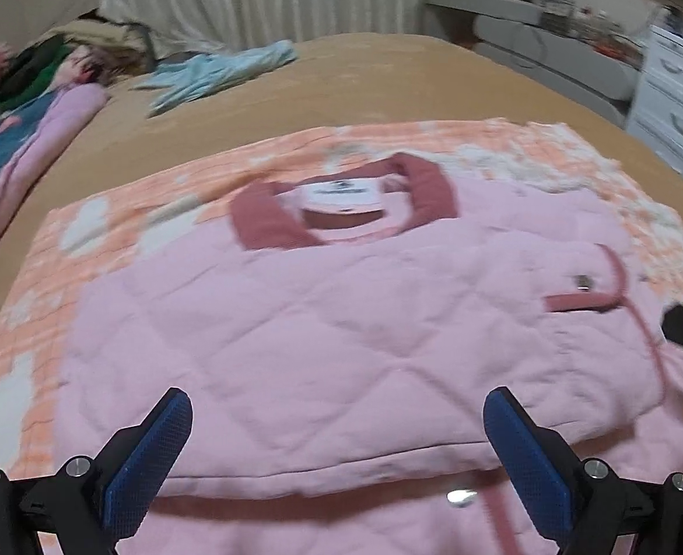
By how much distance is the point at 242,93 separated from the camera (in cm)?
77.0

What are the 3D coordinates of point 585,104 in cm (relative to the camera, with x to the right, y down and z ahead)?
(108.4, -78.6, 119.0)

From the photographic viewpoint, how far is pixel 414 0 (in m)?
2.044

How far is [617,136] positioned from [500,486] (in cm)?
79.9

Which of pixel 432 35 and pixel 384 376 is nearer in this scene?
pixel 384 376

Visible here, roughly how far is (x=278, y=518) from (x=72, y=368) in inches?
7.09

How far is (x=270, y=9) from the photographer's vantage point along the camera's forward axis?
1906 mm

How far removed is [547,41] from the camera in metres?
1.253

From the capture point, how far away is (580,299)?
20.8 centimetres

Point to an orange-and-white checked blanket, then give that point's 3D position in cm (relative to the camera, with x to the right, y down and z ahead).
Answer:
[45,285], at (-39.2, 0.5, 35.7)

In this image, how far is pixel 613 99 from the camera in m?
1.040

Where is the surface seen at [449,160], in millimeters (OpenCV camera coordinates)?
(149, -163, 464)

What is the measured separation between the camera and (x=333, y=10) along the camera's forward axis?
2.017 m

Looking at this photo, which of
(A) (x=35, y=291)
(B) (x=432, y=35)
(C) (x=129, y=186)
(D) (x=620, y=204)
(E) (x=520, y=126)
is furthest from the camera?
(B) (x=432, y=35)

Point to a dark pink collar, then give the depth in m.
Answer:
(266, 221), 0.339 m

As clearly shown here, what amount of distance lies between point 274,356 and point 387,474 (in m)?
0.090

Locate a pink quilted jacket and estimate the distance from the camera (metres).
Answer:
(336, 332), 0.205 metres

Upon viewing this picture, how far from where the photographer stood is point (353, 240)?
13.72 inches

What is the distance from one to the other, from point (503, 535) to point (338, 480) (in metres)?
0.105

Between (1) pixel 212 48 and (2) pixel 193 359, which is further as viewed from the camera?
(1) pixel 212 48
